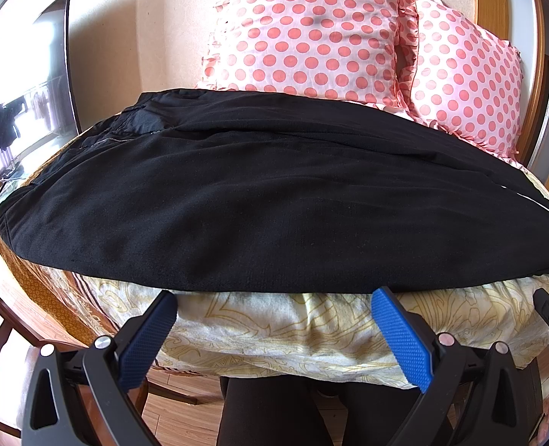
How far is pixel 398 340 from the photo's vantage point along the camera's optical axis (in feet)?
0.253

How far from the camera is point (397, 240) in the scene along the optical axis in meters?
0.139

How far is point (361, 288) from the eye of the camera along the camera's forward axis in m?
0.111

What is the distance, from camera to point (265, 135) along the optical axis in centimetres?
25.4

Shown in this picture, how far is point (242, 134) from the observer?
0.249 metres

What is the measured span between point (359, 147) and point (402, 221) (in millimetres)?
123

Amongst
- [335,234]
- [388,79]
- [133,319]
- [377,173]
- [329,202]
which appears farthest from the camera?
[388,79]

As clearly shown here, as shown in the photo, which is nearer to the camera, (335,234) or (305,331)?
(305,331)

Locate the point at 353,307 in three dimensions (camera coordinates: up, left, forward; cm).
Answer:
(-4.3, -4.1, 11.0)

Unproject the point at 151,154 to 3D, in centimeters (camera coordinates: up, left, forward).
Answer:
(6.6, 11.6, 19.3)

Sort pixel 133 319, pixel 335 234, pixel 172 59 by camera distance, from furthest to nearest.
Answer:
pixel 172 59
pixel 335 234
pixel 133 319

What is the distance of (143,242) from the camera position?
0.391 feet

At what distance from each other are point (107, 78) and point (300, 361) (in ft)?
3.185

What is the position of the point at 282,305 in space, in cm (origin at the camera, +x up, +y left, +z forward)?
(-4.0, -0.4, 10.9)

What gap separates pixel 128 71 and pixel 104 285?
2.655 feet

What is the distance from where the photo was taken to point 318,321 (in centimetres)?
10.7

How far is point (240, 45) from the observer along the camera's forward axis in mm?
415

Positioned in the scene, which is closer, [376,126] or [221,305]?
[221,305]

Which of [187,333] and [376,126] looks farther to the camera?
[376,126]

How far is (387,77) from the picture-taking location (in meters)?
0.421

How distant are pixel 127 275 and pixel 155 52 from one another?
76.4 centimetres

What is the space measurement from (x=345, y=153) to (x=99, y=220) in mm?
231

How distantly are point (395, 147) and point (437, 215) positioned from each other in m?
0.111
